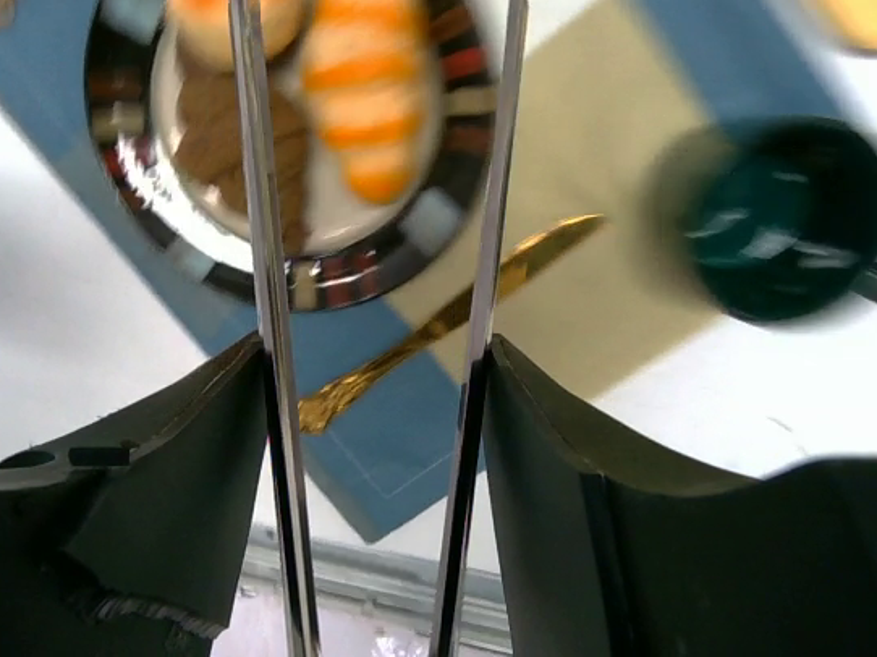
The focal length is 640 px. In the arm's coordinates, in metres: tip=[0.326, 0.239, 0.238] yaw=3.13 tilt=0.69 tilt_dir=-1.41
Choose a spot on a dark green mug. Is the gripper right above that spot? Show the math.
Dark green mug: at (775, 211)
Spot straight below the gripper: (444, 232)
Error right in the picture ≈ 0.165 m
Error up in the picture ≈ 0.015 m
Picture right, in the arm's axes = (cos(yaw), sin(yaw)) = (cos(3.13), sin(3.13)) = (-1.000, 0.012)
Picture up, in the arm's axes = (-sin(yaw), cos(yaw)) = (-0.012, -1.000)
Move = error right * picture right + error up * picture up = 0.165 * (-1.000, 0.012) + 0.015 * (-0.012, -1.000) = (-0.165, -0.013) m
New position = tip + move = (0.326, 0.239) + (-0.165, -0.013) = (0.161, 0.226) m
Distance to move = sqrt((-0.165)^2 + (-0.013)^2) = 0.166 m
Lined up (within 0.02 m)? 0.166 >= 0.02, so no
